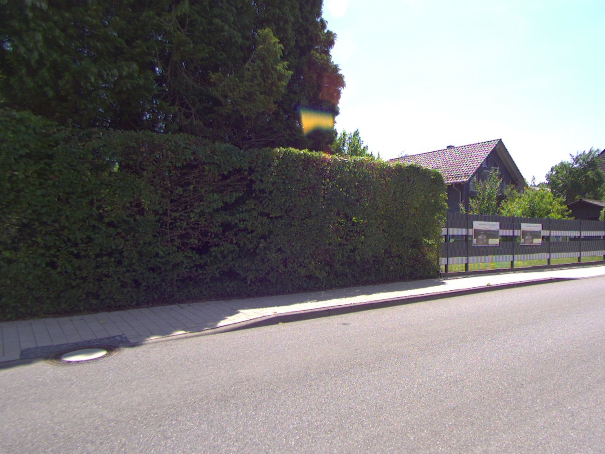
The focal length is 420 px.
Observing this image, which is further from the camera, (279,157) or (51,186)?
(279,157)

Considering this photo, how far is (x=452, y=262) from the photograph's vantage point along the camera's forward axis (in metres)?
13.0

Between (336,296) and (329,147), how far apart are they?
4.72 m

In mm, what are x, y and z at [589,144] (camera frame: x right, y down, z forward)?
(24295, -6692, 34744)

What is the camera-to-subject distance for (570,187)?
3391 cm

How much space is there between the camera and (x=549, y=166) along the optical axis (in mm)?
36970

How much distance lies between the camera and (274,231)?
826cm

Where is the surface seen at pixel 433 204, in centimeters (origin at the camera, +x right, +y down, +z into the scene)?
(347, -56, 1092)

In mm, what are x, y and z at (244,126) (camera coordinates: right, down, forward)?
(-1238, -2087, 9066)

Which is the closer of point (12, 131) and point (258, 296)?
point (12, 131)

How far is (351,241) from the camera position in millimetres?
9390

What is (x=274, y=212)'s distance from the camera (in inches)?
318

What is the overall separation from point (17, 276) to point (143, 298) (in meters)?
1.77

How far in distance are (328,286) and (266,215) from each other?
201 cm

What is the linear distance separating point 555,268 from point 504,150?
2667 cm

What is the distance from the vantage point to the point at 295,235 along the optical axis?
27.9ft

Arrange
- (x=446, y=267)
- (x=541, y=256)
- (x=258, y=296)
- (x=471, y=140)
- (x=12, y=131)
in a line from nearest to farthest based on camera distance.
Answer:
1. (x=12, y=131)
2. (x=258, y=296)
3. (x=446, y=267)
4. (x=541, y=256)
5. (x=471, y=140)

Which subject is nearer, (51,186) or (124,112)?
(51,186)

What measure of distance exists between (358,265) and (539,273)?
5.76 meters

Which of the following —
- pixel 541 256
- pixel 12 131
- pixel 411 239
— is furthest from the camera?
pixel 541 256

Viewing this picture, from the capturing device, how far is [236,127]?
9232 millimetres

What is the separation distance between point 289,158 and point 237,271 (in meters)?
2.37

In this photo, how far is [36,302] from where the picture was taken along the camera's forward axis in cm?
618
